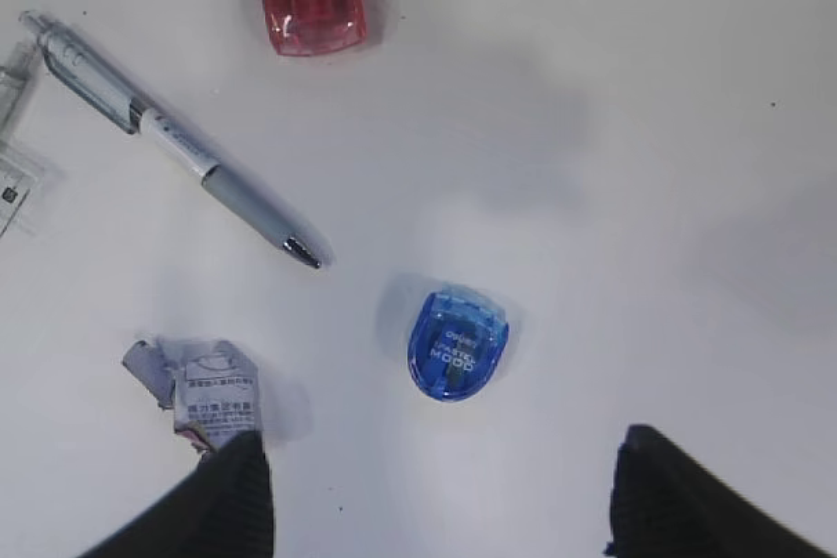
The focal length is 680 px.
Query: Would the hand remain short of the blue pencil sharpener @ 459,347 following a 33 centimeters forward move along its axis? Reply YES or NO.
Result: NO
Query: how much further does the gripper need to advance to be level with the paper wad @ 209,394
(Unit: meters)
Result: around 0.128 meters
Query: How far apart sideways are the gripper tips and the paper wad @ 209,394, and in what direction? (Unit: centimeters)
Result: left: 8.6 centimeters
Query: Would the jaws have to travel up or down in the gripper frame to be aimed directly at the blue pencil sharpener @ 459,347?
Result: down
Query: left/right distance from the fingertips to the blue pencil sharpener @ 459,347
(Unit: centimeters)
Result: right: 1.1 centimeters
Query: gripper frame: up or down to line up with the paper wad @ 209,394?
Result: down
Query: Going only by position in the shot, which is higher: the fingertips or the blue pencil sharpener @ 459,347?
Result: the blue pencil sharpener @ 459,347
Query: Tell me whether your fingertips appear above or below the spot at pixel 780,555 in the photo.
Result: above
